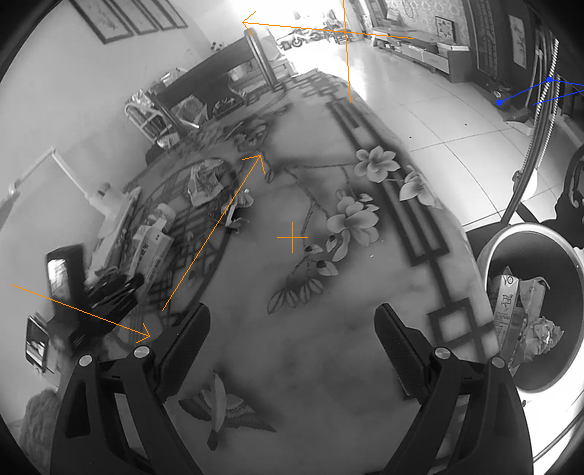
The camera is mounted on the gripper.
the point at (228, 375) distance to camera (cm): 19.7
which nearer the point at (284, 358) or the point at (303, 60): point at (284, 358)
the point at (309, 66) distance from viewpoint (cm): 259.3
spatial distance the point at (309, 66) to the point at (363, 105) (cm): 336.1
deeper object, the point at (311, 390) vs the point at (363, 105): point at (363, 105)
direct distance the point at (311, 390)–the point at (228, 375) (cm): 9.0
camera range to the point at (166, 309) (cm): 27.8
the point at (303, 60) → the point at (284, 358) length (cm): 425.0
